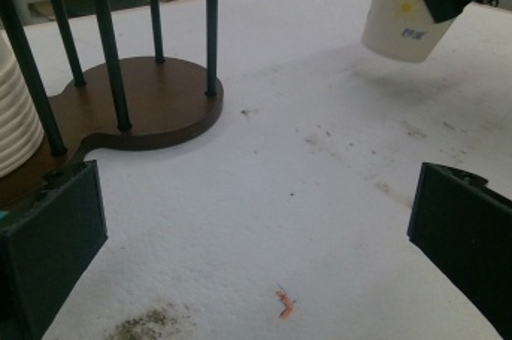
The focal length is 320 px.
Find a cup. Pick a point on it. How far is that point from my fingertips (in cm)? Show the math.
Where the fingertips would meet: at (256, 187), depth ≈ 11.2 cm
Cup: at (403, 33), depth ≈ 22.8 cm
Forward = object depth − fingertip depth = 22.8 − 11.2 = 11.6 cm
Right of the fingertips ≈ 11.6 cm
Down from the fingertips ≈ -10.3 cm
Distance = √(forward² + right² + down²) = √(11.6² + 11.6² + (-10.3)²) = 19.4 cm
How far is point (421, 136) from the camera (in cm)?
21.9
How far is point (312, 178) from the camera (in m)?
0.179
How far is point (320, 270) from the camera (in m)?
0.135
